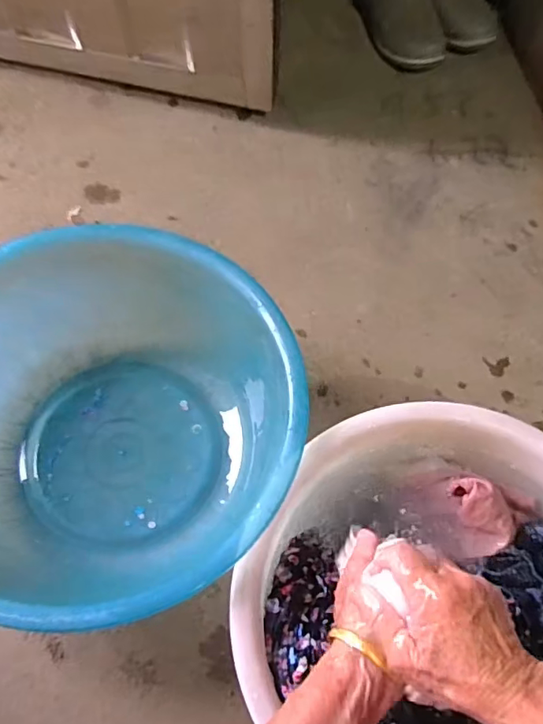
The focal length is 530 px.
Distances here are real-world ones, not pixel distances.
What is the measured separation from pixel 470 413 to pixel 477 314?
9.36 inches

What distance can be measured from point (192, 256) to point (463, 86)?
2.018ft

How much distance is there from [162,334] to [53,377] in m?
0.141

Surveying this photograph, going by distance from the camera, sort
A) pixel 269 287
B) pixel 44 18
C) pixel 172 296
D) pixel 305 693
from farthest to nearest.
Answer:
pixel 44 18, pixel 269 287, pixel 172 296, pixel 305 693

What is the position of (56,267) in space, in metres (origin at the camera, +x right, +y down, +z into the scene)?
(-0.227, -0.091, 0.589)

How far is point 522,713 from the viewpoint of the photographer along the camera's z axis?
0.885 ft

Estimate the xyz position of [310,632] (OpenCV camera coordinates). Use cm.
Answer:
(3.3, 23.1, 41.5)

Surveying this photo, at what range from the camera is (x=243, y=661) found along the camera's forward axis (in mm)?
388

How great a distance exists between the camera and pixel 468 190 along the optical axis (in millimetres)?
816

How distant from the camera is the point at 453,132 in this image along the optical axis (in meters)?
0.881

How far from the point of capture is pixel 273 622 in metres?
0.416

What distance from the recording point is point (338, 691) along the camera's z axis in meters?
0.309

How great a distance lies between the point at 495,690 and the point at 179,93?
843 millimetres

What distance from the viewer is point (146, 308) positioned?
2.035ft

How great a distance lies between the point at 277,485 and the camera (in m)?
0.441

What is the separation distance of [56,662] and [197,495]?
0.216 metres

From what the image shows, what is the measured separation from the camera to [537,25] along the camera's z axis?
0.883m

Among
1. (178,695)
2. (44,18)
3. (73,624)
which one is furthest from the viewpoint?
(44,18)

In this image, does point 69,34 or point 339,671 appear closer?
point 339,671

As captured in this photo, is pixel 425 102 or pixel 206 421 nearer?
pixel 206 421

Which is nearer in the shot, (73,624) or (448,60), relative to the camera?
(73,624)

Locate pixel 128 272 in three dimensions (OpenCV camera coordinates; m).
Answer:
(-0.153, -0.087, 0.595)

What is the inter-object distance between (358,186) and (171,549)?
1.856 feet
